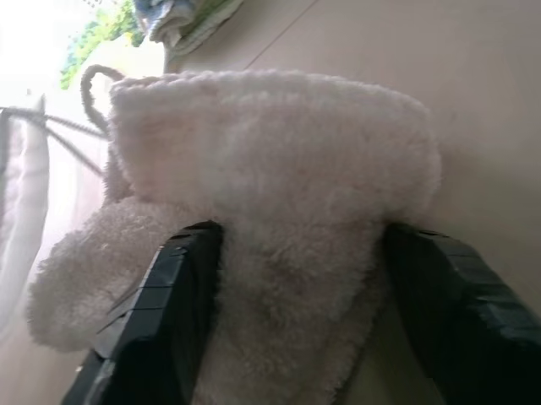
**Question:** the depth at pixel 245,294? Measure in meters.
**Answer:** 0.087

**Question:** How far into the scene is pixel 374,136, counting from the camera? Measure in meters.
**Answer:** 0.084

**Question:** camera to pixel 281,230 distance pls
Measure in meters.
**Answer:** 0.085

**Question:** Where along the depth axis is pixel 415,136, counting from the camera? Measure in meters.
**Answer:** 0.087

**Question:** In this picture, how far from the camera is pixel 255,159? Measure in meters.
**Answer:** 0.086

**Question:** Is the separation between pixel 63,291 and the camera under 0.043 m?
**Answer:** nope

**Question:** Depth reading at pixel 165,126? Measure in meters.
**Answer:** 0.102

